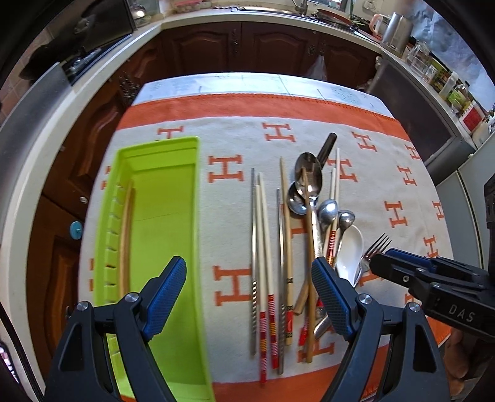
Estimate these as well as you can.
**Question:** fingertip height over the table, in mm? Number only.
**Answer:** 76

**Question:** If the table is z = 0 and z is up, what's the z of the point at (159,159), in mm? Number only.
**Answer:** 19

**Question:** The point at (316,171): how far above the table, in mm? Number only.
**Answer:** 22

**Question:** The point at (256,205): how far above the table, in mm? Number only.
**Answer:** 0

